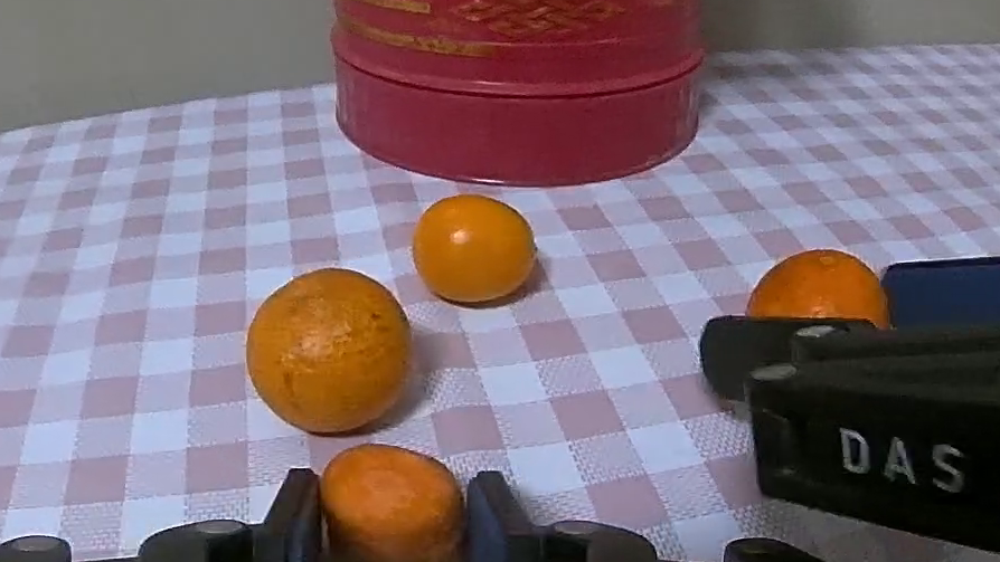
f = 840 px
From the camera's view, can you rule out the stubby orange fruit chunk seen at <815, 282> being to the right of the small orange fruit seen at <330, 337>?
No

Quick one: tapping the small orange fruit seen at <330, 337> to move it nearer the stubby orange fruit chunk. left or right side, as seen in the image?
Left

